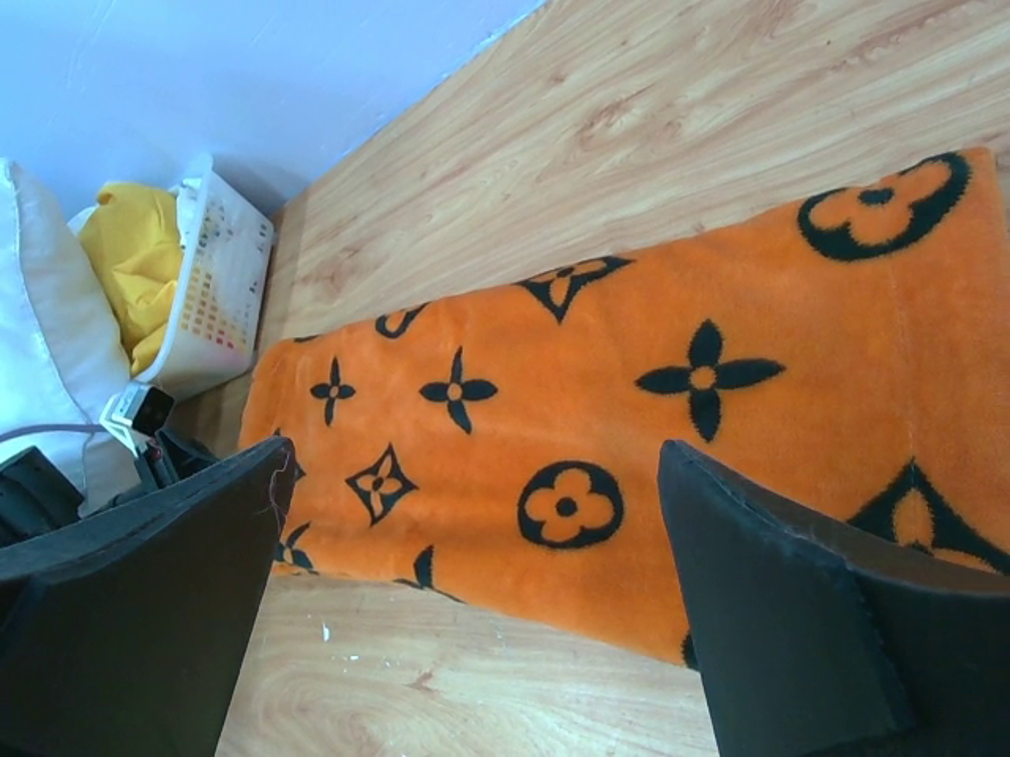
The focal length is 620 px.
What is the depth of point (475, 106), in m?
0.517
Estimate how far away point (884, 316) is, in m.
0.219
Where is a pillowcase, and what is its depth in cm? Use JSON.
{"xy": [632, 410], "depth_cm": 28.4}
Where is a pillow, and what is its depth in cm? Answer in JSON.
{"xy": [40, 347], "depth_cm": 55.1}
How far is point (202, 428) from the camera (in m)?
0.732
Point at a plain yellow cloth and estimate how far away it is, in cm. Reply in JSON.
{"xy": [133, 238], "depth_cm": 63.3}
